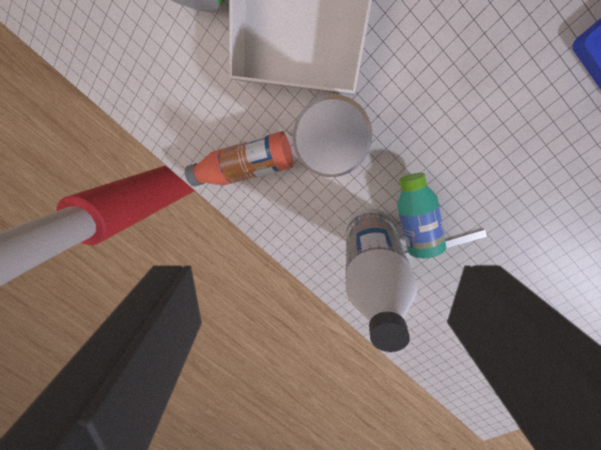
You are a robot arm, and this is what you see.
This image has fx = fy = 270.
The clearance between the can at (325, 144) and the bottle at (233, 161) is 2.7 cm.
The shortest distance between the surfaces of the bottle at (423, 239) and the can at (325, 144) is 6.4 cm.
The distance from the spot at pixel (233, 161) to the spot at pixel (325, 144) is 13.8 cm.
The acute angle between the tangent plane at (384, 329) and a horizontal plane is 1 degree.
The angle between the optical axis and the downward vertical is 25 degrees.
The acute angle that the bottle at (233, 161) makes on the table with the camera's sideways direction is 16 degrees.
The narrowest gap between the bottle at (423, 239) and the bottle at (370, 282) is 0.8 cm.
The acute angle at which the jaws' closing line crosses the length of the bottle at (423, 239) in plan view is 70 degrees.
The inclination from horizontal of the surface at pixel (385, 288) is 63 degrees.
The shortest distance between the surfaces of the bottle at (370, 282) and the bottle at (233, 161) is 10.9 cm.
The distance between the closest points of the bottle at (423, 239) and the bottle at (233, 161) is 13.6 cm.
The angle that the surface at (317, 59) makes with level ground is 0 degrees.
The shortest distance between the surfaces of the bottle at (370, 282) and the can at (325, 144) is 7.9 cm.
